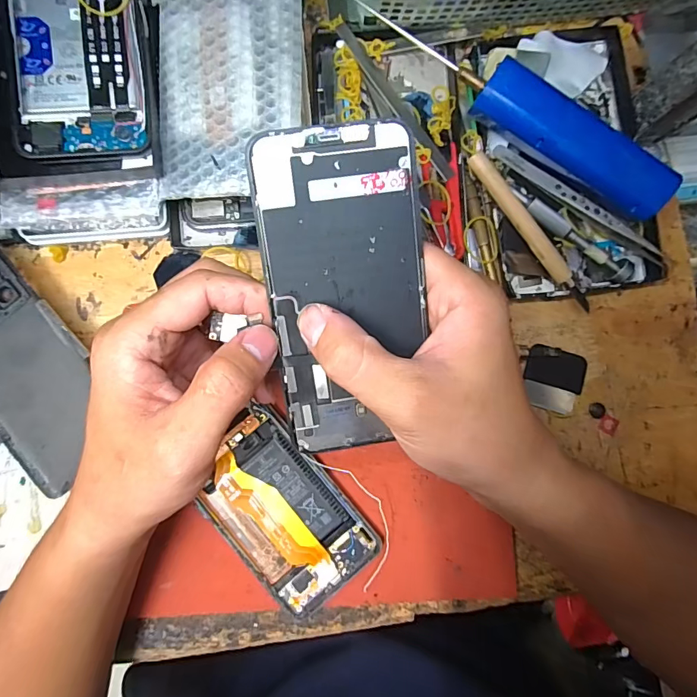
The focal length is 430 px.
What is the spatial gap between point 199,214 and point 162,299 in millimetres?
125

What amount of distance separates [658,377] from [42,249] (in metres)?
0.428

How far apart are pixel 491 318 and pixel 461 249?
10.9 centimetres

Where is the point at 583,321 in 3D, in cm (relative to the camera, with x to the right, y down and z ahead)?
(15.9, -1.9, 29.9)

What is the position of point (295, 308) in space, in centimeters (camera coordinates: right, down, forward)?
(-2.4, -1.9, 18.9)

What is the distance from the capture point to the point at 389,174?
179 mm

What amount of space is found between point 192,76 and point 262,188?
0.439 ft

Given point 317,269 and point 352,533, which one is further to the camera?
point 352,533

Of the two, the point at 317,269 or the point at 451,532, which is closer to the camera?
the point at 317,269

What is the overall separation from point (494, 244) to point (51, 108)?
0.281 metres

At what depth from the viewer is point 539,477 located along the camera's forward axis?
19.0cm

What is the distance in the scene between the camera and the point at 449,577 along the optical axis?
291 mm

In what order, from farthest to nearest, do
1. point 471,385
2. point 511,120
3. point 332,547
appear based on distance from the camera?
point 332,547
point 511,120
point 471,385

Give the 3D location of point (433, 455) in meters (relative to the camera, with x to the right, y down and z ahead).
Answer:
(0.034, 0.043, 0.180)

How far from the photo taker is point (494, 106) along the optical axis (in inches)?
9.85

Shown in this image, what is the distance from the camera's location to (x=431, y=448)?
0.584 feet

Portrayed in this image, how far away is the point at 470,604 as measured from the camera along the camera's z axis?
295 mm

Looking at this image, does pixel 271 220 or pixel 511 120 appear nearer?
pixel 271 220

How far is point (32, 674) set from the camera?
212mm

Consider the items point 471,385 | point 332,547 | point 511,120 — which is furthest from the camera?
point 332,547

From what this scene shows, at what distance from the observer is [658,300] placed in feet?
0.984

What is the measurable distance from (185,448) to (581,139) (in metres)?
0.274

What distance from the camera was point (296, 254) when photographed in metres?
0.183
